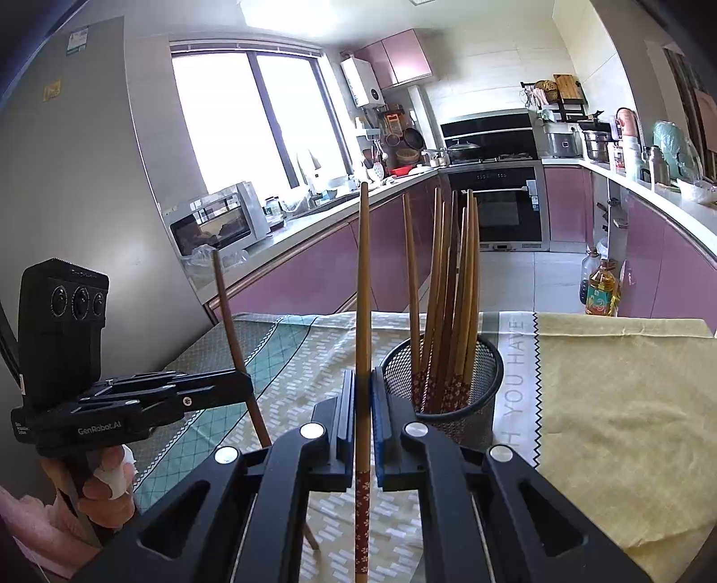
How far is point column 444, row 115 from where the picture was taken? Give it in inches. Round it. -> 85
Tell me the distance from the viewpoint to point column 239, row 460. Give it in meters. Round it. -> 0.06
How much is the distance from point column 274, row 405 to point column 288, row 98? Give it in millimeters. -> 2239
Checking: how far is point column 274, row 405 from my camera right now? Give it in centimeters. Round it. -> 34
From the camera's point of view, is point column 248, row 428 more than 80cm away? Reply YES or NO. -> NO
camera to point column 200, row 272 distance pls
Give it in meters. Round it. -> 0.67
